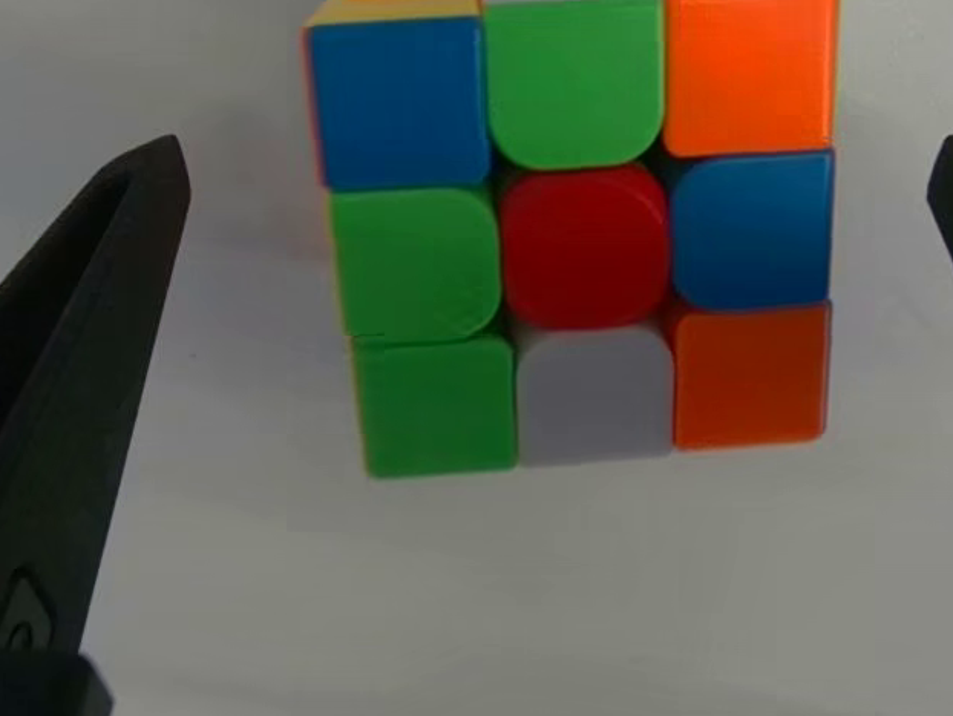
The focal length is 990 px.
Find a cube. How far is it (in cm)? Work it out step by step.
Location: (595, 374)
Endpoints: (517, 397), (674, 391)
Span in pixels = sqrt((674 - 517)^2 + (397 - 391)^2) = 157 px
True span ≈ 1.8 cm
Distance from the camera = focal length * true span / span in pixels = 990 * 1.8 / 157 = 11.4 cm
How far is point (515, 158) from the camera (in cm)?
10.5
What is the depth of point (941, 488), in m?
0.191
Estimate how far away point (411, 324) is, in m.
0.111
